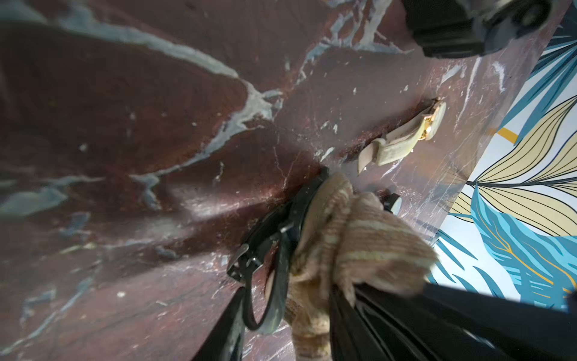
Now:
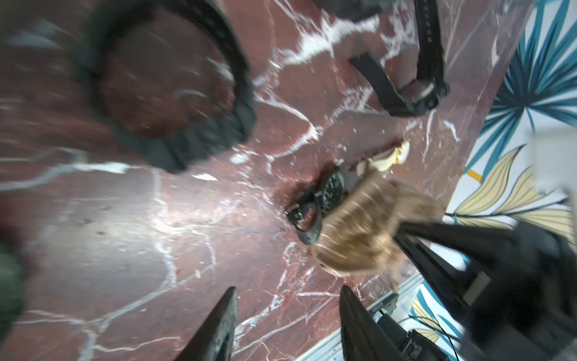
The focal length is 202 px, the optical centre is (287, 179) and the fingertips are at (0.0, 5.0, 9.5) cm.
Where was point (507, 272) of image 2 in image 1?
out of view
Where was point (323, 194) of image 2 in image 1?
[299, 222]
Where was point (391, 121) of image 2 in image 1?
[421, 67]
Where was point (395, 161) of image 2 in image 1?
[420, 136]
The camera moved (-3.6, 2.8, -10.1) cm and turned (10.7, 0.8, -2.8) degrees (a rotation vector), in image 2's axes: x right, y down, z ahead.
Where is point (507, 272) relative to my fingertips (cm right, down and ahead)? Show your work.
Match in image 1: out of view, so can't triangulate
Depth by eye: about 12.6 cm
Right of the camera: about 13.7 cm
Down from the camera: about 5.4 cm
Offset = (right, down, depth) - fingertips = (13.7, 5.4, 12.6) - (0.0, 5.0, 9.5) = (13.7, 0.4, 3.1) cm
Is that point where the fingertips would close? no
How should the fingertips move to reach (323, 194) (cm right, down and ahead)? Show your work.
Match in image 1: (299, 222)
Lens distortion: small
With the camera's turn undone = (299, 222) rotated by (-10.7, -0.8, 2.8) degrees = (294, 264)
Parallax in y = 264 - 194 = 70 px
Pixels from centre = 264 - 179 = 85 px
Depth = (focal length * move down - pixels from centre * move ahead) / parallax = (202 * 2.8 - 85 * (-10.1)) / 70 = (565.6 - (-858.5)) / 70 = 1424.1 / 70 = 20.3 cm
Right of the camera = (x - centre x) * depth / focal length = (323 - 287) * 20.3 / 202 = 3.6 cm
Down from the camera = (y - centre y) * depth / focal length = (194 - 179) * 20.3 / 202 = 1.5 cm
Offset = (right, down, depth) - fingertips = (3.6, 1.5, 20.3) - (0.0, 5.0, 9.5) = (3.6, -3.5, 10.8) cm
Is that point where the fingertips would close? no
